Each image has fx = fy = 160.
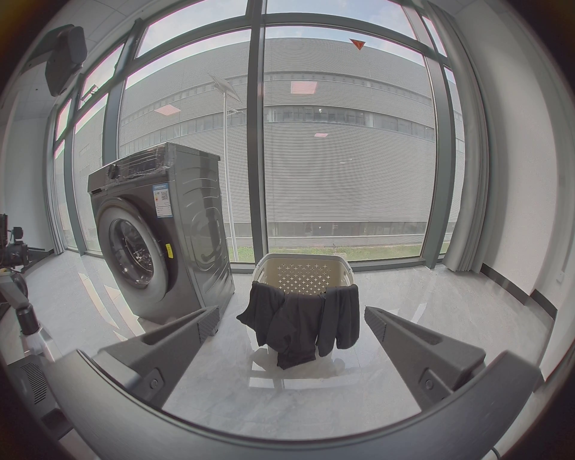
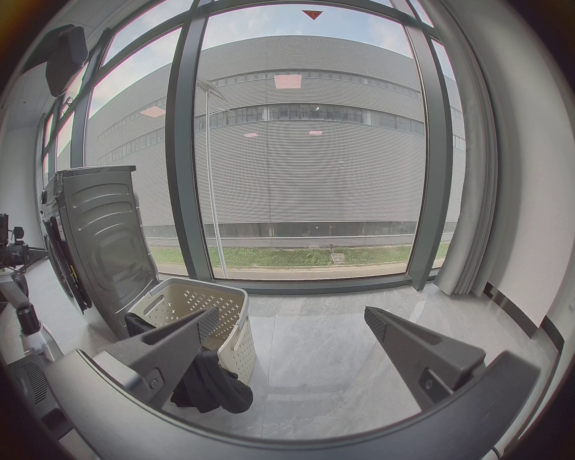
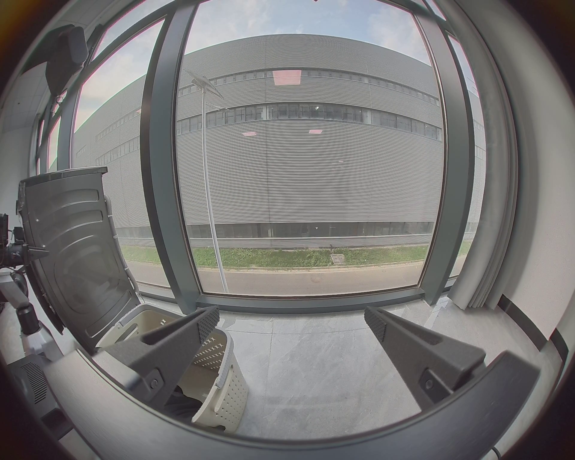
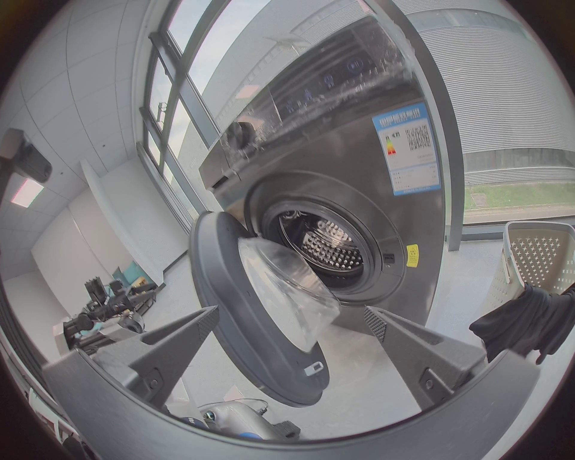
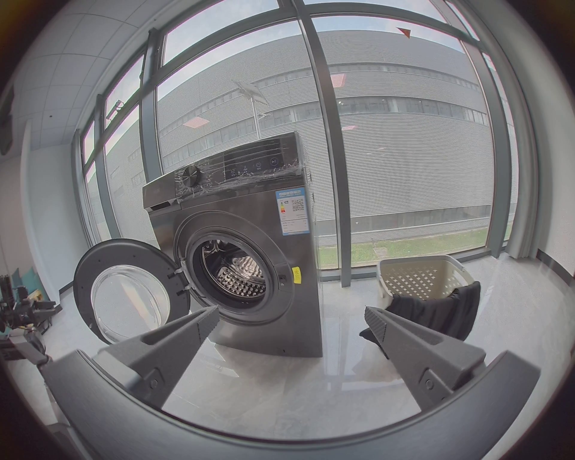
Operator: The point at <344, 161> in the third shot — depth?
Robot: 625 mm
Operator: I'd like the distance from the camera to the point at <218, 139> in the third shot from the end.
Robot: 594 mm
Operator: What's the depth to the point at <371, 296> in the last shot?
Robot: 841 mm
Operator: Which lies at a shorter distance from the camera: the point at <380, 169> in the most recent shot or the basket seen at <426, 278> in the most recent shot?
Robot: The basket seen at <426, 278> in the most recent shot
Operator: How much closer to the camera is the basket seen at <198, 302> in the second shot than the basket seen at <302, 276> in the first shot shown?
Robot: 211 mm
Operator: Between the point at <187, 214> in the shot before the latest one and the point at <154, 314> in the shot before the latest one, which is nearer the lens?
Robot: The point at <154, 314> in the shot before the latest one
